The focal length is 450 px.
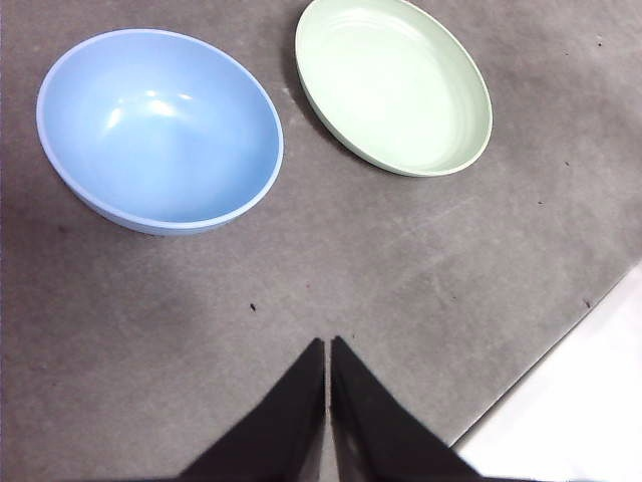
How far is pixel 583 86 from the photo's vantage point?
0.581m

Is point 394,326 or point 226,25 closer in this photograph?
point 394,326

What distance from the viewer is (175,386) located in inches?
10.50

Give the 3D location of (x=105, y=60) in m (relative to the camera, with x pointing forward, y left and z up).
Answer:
(0.277, 0.134, 0.109)

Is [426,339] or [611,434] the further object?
[611,434]

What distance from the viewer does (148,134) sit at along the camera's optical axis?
30.9 cm

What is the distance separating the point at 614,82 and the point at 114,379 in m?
0.689

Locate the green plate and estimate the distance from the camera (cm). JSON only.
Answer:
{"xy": [393, 83], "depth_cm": 43.6}

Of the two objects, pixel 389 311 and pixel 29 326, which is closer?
pixel 29 326

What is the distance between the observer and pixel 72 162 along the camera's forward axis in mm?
261

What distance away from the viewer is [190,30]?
1.207 ft

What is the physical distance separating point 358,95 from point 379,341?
0.219 meters

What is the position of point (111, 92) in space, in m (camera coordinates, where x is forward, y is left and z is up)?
(0.291, 0.137, 0.094)

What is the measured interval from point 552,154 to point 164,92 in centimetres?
40.4

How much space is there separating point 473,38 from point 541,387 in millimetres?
382

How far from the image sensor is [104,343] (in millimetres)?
260

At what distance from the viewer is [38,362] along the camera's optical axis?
0.245 m

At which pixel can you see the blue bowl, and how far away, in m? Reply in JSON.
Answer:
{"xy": [162, 127], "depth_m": 0.315}

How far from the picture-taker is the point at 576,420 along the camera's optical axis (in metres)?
0.376
